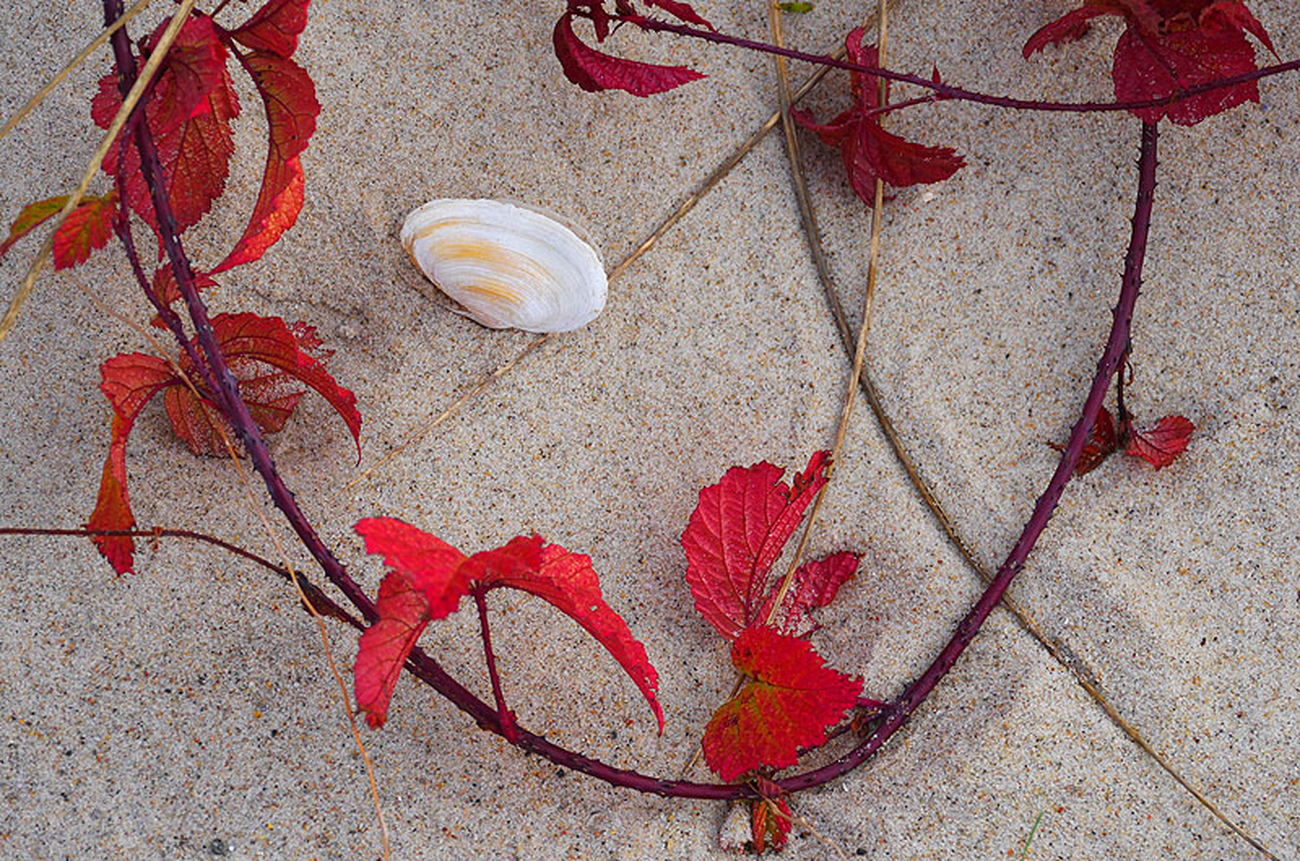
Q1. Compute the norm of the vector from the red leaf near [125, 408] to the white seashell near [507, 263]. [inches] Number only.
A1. 4

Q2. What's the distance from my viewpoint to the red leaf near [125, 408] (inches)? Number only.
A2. 14

